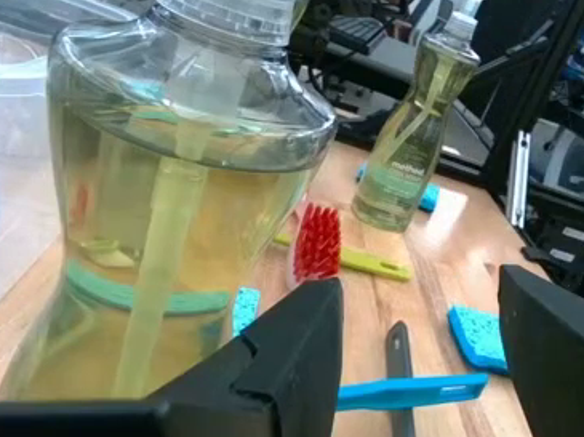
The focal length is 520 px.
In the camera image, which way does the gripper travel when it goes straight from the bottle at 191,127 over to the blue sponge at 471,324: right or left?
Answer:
right
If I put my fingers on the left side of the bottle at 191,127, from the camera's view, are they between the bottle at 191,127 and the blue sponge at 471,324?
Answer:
no
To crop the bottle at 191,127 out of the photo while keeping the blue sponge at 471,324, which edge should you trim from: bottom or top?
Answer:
top
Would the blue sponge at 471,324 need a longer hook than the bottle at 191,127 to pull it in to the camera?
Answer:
yes
